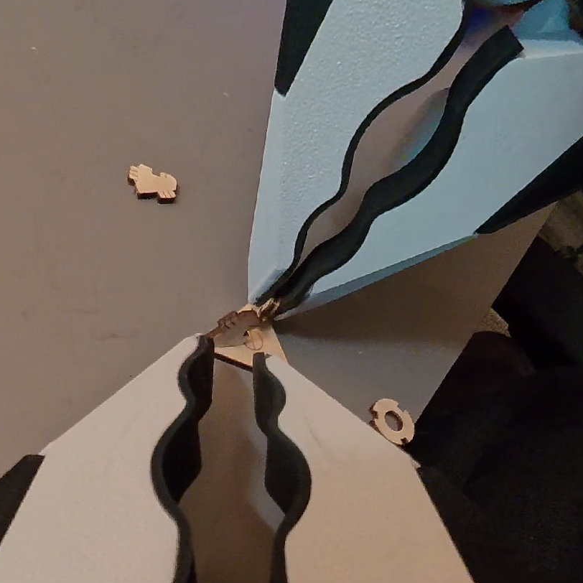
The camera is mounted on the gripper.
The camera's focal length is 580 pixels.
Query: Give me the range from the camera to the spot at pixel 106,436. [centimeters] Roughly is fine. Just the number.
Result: 9
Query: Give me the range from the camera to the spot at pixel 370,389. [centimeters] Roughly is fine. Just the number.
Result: 20
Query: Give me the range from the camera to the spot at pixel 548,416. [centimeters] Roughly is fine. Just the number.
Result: 24
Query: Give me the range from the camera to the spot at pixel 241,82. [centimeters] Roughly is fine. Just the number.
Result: 28
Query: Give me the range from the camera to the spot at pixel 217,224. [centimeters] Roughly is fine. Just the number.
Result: 21
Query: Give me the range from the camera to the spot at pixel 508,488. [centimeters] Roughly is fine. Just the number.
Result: 20
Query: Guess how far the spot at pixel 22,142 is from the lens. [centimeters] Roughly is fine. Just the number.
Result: 19
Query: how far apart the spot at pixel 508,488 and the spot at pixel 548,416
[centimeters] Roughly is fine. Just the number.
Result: 5
